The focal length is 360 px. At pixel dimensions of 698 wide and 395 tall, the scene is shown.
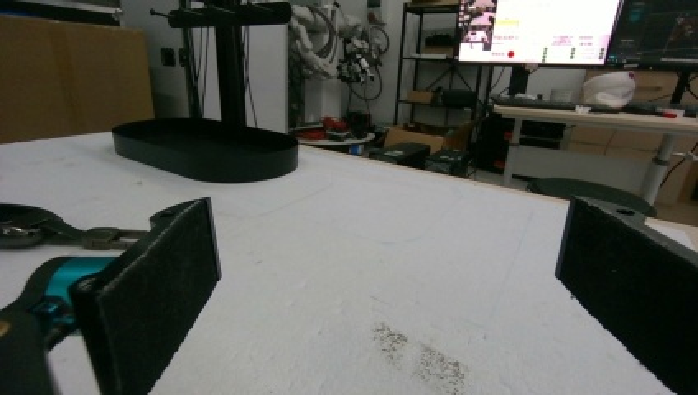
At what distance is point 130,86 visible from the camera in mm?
1424

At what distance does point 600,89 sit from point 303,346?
67.60 inches

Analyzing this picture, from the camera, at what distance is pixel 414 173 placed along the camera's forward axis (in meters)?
0.460

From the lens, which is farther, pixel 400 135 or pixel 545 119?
pixel 400 135

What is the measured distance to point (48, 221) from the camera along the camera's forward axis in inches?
10.23

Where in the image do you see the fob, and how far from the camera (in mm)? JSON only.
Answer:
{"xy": [33, 227], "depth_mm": 250}

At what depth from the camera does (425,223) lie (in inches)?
12.61

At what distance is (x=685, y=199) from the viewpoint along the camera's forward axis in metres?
2.276

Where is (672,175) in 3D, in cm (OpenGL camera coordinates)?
(202.0, 13.6, -221.4)

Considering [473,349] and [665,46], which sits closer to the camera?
[473,349]

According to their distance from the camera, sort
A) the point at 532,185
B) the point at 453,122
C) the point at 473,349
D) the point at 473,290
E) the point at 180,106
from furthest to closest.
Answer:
the point at 453,122 > the point at 180,106 > the point at 532,185 > the point at 473,290 > the point at 473,349

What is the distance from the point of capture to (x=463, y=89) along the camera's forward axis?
3012mm

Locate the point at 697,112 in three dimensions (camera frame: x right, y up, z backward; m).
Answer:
(1.231, 0.298, -1.258)

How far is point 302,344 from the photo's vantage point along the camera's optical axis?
0.583 ft

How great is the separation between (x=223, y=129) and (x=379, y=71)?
9.170 ft

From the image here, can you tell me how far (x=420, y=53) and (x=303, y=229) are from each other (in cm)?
305.5

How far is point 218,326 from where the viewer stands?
18.8 centimetres

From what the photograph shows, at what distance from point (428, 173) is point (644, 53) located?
148.1cm
